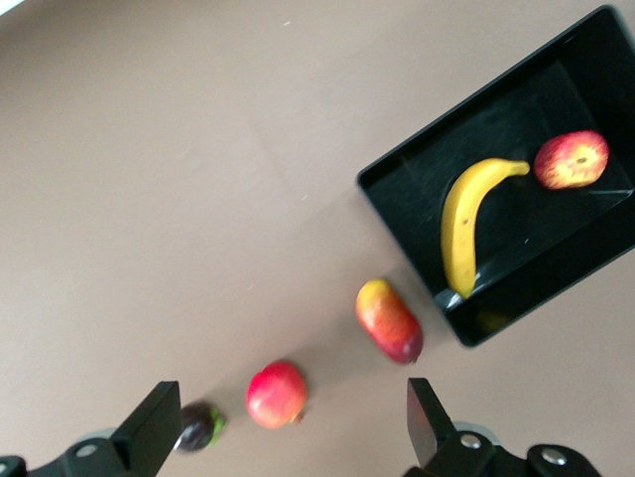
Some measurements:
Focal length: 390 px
From the viewpoint of this photo, the surface at (x=488, y=275) is 20.9 inches away.
The surface at (x=89, y=408) has a depth from the camera of 22.5 inches.
The additional distance from the camera to the surface at (x=38, y=452), beyond the surface at (x=437, y=420), is 18.4 inches.
Straight-line distance, the surface at (x=389, y=216) to the surface at (x=536, y=355): 11.5 inches.
The surface at (x=613, y=347) and the surface at (x=38, y=452) are 34.0 inches apart.
